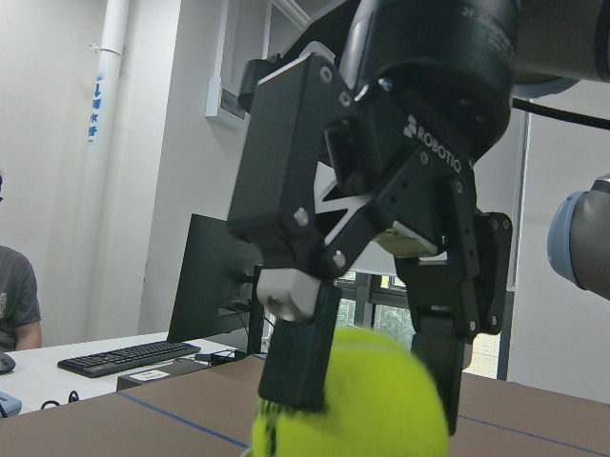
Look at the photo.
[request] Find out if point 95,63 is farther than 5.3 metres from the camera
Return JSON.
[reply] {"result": false}
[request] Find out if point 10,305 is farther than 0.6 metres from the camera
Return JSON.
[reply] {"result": true}
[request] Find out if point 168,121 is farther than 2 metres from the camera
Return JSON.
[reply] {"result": true}
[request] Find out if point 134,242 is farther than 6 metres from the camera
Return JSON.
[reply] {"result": false}
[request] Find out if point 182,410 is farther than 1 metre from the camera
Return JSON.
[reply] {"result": false}
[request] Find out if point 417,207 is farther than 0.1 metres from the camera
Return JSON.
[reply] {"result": true}
